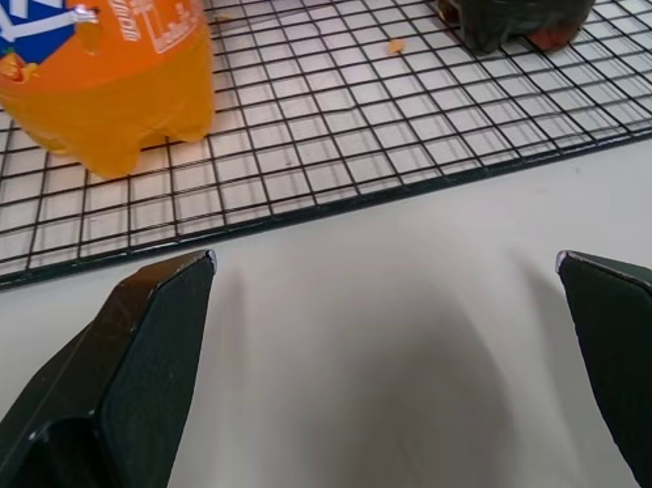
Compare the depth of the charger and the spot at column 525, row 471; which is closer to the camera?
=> no charger in view
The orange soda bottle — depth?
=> 13.4 cm
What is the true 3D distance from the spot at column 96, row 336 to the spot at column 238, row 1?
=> 21.2 cm
